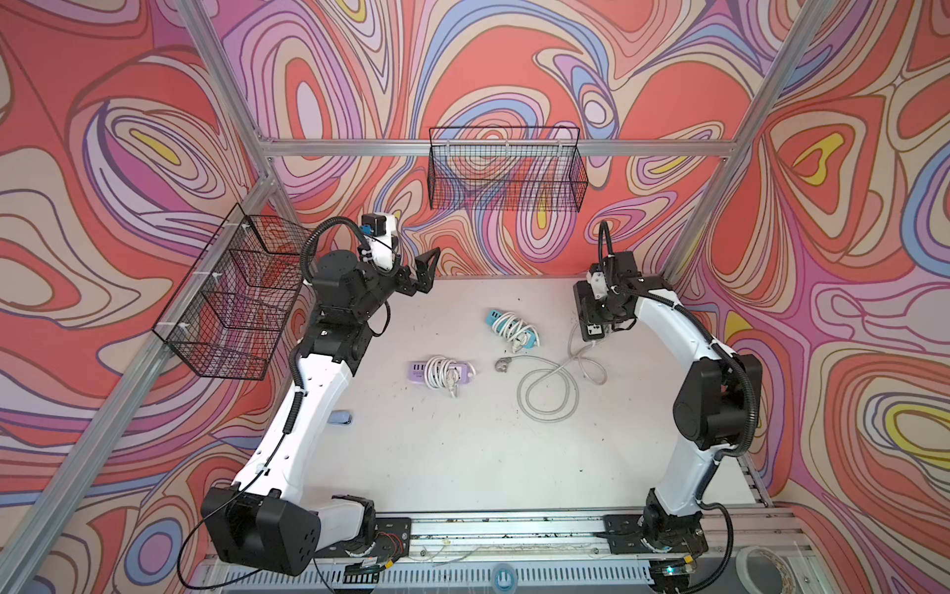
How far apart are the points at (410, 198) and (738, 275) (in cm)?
89.7
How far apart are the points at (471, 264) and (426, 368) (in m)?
0.439
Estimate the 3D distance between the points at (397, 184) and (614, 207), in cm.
63.4
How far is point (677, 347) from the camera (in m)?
0.569
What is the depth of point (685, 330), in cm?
56.6
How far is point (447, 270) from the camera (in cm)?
124.0
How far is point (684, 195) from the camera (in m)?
1.041
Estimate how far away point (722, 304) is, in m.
0.983
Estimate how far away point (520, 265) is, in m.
1.235
